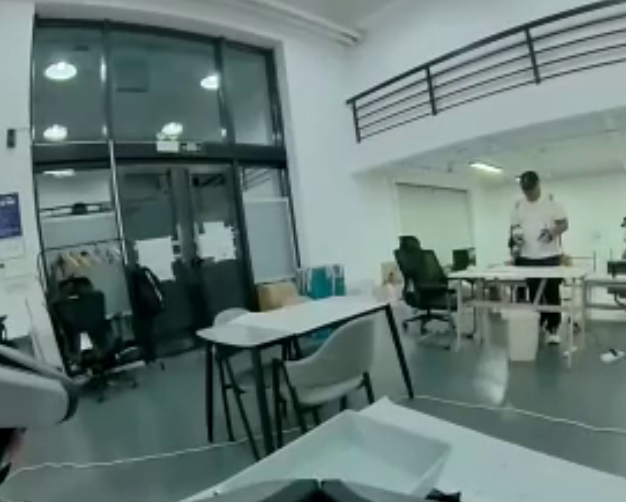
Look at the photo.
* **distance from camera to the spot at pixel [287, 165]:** 17.2 ft.
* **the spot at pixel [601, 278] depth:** 10.2 ft.
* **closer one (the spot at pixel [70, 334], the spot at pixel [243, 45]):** The spot at pixel [70, 334].
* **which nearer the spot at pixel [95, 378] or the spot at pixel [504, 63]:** The spot at pixel [95, 378].
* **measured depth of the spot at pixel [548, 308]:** 8.5 ft.
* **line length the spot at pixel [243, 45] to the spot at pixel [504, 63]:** 12.1 ft.
